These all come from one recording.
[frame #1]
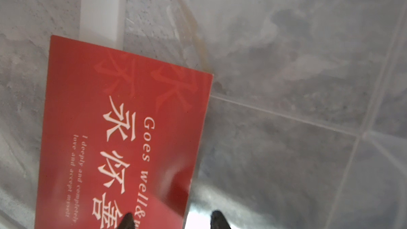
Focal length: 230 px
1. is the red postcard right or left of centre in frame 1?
Left
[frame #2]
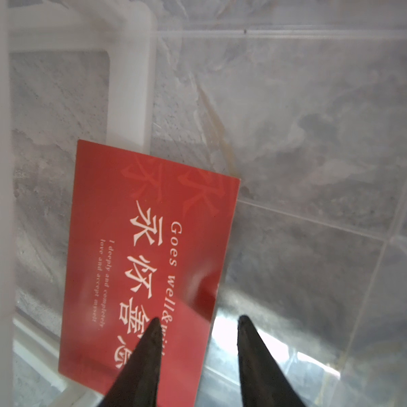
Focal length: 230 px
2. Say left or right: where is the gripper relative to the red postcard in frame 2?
Right
